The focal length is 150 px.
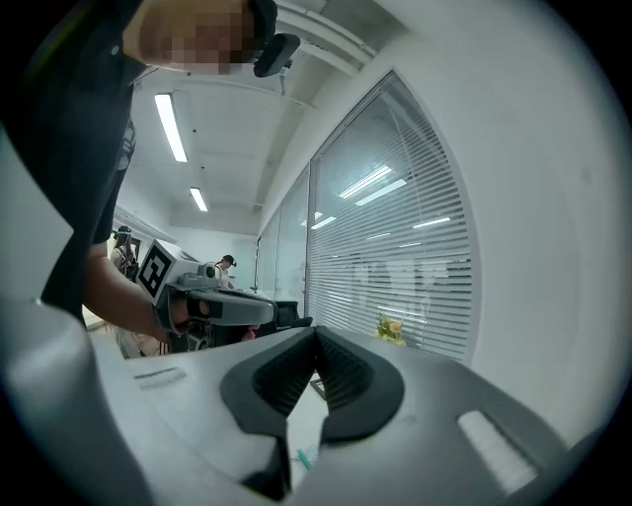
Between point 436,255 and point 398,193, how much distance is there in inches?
12.02

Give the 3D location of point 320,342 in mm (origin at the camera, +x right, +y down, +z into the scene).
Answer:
(2, 64, 97)

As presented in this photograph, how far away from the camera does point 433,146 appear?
0.41 m

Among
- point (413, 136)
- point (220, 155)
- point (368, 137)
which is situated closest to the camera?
point (413, 136)

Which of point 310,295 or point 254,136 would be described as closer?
point 310,295

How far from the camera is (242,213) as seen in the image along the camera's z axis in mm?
4815

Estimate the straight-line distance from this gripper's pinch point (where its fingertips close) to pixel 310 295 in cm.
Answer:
111.1

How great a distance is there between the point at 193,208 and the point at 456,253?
6.02 meters

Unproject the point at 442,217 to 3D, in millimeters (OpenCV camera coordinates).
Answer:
(412, -114, 401)

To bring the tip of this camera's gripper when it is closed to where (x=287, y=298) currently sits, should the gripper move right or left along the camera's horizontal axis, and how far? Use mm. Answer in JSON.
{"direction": "left", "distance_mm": 327}

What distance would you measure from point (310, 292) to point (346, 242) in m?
0.55

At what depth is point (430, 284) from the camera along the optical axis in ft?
1.40

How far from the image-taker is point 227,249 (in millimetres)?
4501

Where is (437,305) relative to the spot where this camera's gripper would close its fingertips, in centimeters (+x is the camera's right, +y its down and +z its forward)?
(39.3, 11.7, 28.3)

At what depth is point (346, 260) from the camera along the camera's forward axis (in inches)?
33.10

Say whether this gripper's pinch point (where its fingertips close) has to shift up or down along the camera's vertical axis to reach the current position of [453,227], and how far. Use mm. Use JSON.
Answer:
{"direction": "up", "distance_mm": 131}

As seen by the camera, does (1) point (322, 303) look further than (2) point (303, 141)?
No

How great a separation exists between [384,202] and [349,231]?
0.27m

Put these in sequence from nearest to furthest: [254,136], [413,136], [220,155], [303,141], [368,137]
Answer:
1. [413,136]
2. [368,137]
3. [303,141]
4. [254,136]
5. [220,155]

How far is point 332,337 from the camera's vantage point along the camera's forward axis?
0.292 ft

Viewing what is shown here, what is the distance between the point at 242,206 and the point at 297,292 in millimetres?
4351

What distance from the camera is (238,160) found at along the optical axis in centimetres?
260.3

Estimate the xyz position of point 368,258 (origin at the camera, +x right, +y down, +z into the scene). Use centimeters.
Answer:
(24.5, 2.7, 69.0)

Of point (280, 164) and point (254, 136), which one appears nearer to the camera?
point (254, 136)

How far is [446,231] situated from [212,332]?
622mm

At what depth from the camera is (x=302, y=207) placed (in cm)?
152.1

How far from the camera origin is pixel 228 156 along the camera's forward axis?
2.46 meters
